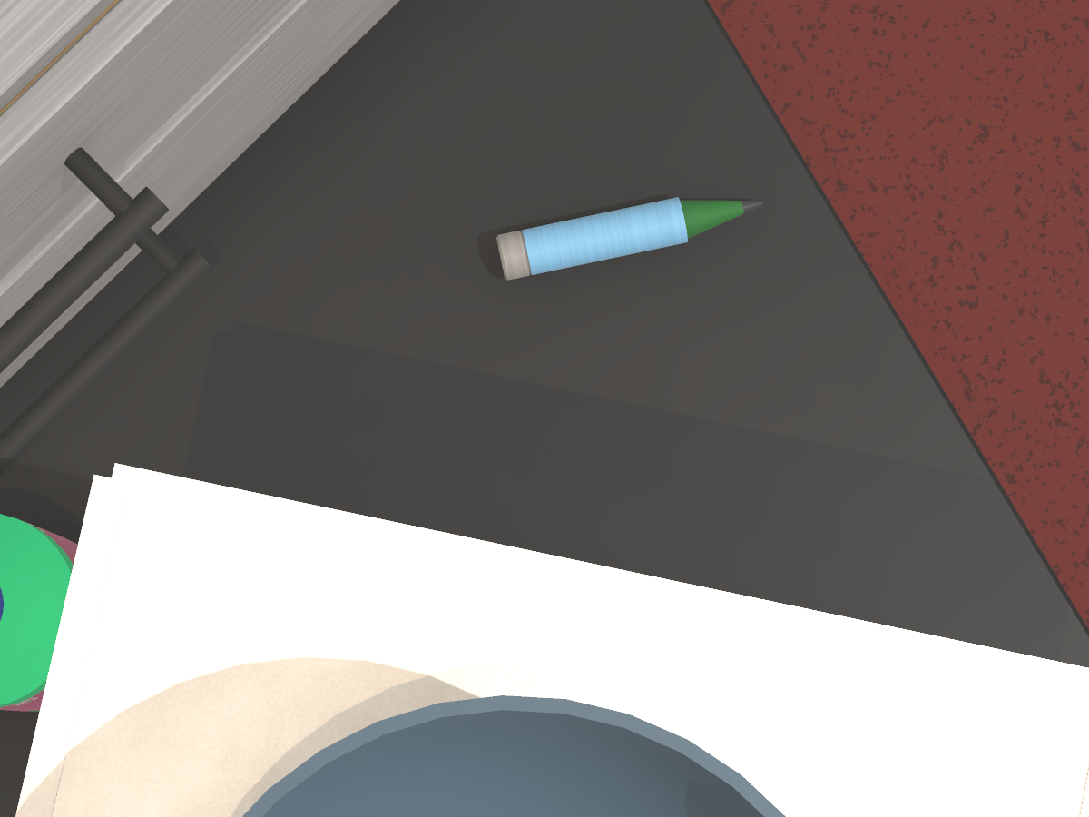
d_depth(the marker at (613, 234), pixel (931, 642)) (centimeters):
47
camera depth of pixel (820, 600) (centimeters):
111
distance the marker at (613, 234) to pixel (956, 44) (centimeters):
75
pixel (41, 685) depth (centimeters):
100
